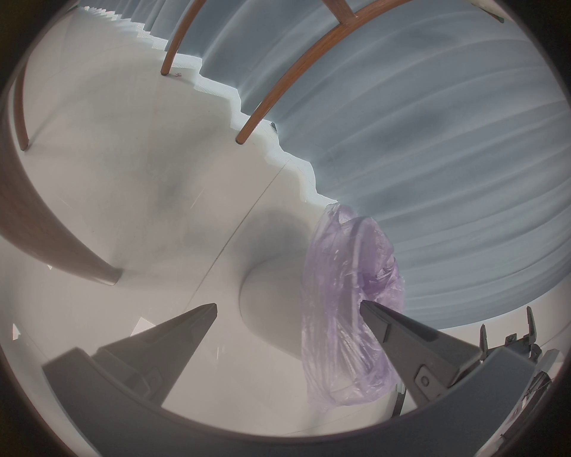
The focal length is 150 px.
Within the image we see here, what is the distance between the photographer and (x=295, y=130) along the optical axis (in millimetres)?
398

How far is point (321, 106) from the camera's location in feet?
1.078

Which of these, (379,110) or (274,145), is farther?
(274,145)

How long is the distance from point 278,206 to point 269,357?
388 mm

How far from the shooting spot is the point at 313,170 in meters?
0.527

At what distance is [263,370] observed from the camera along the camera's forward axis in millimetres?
258

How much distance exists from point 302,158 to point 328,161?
0.104 meters

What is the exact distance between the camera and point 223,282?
27.0 cm

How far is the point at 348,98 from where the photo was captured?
290 mm

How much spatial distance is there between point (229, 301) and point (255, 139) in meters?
0.468

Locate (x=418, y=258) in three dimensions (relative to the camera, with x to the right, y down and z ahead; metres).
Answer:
(0.617, 0.135, 0.572)

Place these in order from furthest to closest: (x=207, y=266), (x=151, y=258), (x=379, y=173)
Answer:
(x=379, y=173), (x=207, y=266), (x=151, y=258)

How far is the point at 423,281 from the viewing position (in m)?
0.679

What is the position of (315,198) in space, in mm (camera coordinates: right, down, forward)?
(117, -119, 587)

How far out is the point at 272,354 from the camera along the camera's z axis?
0.288 metres

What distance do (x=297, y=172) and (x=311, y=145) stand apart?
120 millimetres

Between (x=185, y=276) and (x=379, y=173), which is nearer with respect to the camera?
(x=185, y=276)

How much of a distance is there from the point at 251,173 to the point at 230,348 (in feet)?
1.352

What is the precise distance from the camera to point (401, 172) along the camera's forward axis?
0.447 m

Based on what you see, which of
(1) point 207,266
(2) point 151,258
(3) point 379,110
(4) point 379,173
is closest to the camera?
(2) point 151,258

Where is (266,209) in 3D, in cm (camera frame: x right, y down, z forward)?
(-5.1, -5.3, 40.2)

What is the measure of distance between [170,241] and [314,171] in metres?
0.477

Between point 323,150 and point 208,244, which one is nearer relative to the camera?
point 208,244
